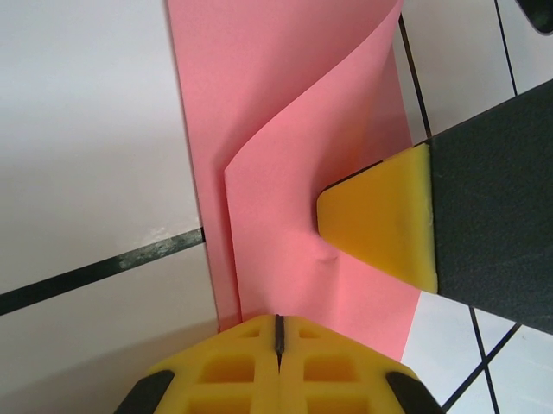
Of the spot at pixel (83,107) and the paper at (286,129), the shallower in depth is the spot at pixel (83,107).
Of the spot at pixel (224,254) and the spot at pixel (337,155), the shallower in depth is the spot at pixel (224,254).
Of the spot at pixel (86,394) and the spot at pixel (270,296), the shallower in depth is the spot at pixel (86,394).
